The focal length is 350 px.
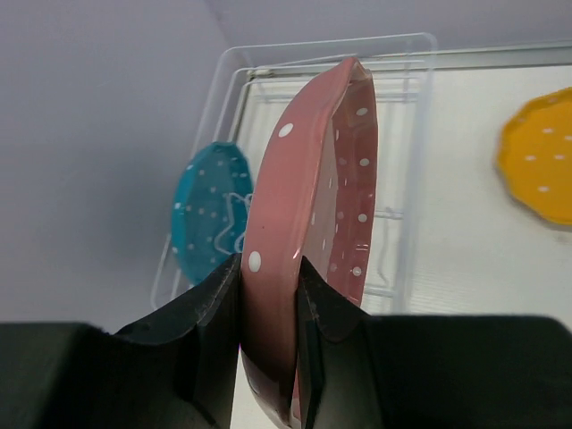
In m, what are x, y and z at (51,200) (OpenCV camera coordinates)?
(-0.240, -0.020, 0.359)

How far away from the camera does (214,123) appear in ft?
1.997

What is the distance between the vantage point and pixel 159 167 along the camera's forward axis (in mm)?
506

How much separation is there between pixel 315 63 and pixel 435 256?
1.305 feet

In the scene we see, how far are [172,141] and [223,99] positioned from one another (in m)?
0.151

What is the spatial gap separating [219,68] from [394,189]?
37.2cm

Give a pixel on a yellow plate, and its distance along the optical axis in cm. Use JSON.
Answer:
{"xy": [542, 161], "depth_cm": 45.4}

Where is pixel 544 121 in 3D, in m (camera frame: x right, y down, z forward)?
(0.356, -0.134, 0.469)

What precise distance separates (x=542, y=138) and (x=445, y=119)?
0.416 ft

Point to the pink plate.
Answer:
[317, 206]

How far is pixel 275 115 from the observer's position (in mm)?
619

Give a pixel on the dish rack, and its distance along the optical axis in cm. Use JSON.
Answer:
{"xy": [420, 63], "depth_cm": 56.5}

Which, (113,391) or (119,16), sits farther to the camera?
(119,16)

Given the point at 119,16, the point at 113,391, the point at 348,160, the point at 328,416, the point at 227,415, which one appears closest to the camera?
the point at 113,391

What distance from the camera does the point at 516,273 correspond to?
0.431 metres

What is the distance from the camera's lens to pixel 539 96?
1.607 ft

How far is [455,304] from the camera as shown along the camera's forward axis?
1.446ft

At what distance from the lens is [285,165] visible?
123mm

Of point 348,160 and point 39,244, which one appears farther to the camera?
point 39,244

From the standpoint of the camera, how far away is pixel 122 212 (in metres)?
0.451

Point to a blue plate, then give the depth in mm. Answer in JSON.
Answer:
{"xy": [210, 219], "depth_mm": 447}
